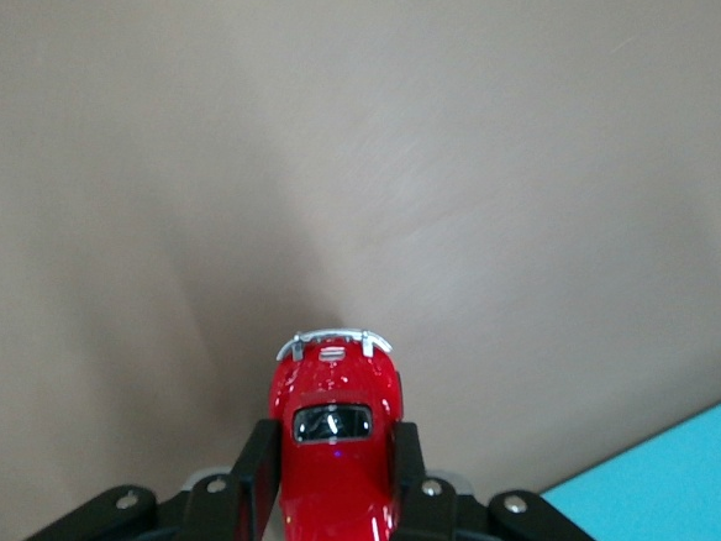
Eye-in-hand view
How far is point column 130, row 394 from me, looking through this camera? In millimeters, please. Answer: roughly 223 mm
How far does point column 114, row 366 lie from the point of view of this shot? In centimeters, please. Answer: roughly 22.2 cm
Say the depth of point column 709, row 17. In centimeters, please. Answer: roughly 23.3 cm
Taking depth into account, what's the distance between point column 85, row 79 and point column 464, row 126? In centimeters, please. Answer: roughly 17.4 cm
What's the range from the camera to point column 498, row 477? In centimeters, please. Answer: roughly 23.7 cm
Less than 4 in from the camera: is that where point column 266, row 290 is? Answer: no
